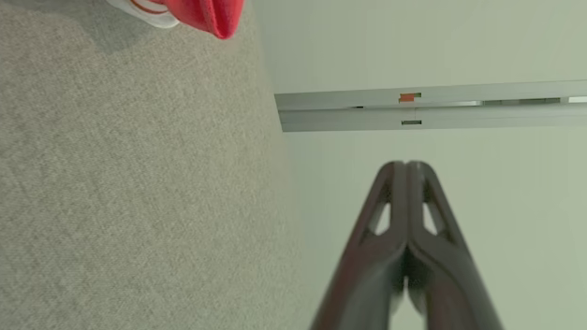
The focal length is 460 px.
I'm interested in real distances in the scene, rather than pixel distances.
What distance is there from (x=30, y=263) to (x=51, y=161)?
38 mm

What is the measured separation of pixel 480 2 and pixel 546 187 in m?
0.352

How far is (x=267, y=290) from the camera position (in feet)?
1.258

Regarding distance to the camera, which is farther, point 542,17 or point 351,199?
point 351,199

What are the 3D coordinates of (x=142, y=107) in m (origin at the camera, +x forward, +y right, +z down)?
(0.243, -0.072, -0.029)

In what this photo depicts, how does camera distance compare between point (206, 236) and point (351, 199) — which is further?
point (351, 199)

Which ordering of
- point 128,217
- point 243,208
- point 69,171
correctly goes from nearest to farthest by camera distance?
1. point 69,171
2. point 128,217
3. point 243,208

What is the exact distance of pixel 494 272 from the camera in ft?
2.840

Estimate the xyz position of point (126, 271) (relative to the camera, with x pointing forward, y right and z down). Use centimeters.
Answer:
(23.2, -7.5, 4.9)

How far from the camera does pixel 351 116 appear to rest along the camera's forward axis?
0.780 meters

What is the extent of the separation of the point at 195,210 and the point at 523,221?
70.2 cm

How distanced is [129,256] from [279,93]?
0.584 metres

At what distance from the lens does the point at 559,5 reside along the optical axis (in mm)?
593

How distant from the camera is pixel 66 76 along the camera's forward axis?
20.0 cm

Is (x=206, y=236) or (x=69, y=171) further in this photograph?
(x=206, y=236)

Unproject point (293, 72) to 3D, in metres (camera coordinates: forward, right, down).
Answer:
(0.765, 0.002, -0.153)

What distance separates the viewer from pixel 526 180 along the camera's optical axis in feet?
2.454

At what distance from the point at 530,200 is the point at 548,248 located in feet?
0.389

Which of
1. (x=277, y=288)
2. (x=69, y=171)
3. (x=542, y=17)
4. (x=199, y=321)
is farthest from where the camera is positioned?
(x=542, y=17)

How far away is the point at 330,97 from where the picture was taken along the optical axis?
773 mm

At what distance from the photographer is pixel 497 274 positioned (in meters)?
0.868

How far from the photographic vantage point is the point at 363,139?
0.795 meters

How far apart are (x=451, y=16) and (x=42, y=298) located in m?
0.624
